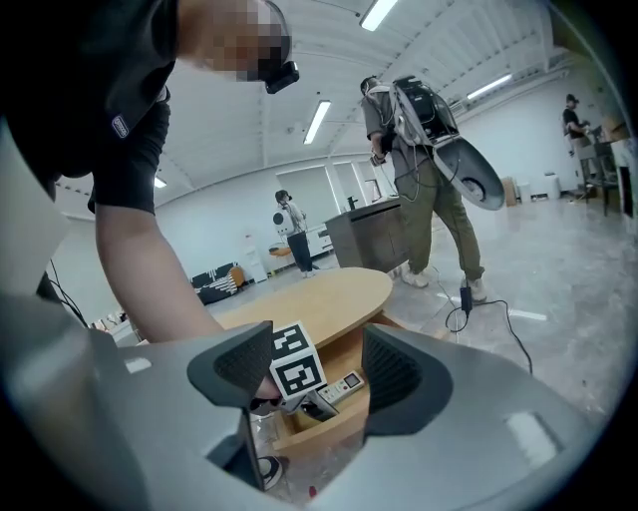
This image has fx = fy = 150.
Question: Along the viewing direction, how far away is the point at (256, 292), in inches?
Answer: Its depth is about 101.3in.

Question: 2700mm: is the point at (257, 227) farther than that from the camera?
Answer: yes

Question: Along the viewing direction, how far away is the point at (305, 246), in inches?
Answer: 96.6in.

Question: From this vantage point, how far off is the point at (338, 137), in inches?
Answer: Depth: 130.3in.

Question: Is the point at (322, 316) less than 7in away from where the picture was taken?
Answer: no

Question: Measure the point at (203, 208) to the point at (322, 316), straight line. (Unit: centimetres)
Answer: It's about 412.6cm.

